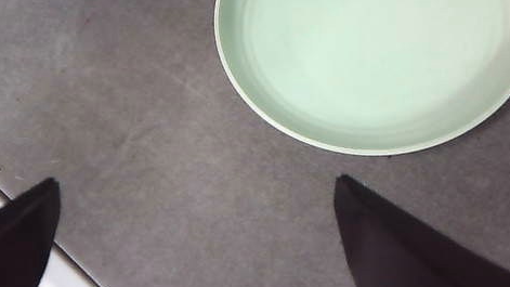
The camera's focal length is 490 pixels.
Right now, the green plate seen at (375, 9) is 256 mm from the gripper tips.
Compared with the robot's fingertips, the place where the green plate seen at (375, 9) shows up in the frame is higher.
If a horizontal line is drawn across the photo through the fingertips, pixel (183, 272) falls below it.
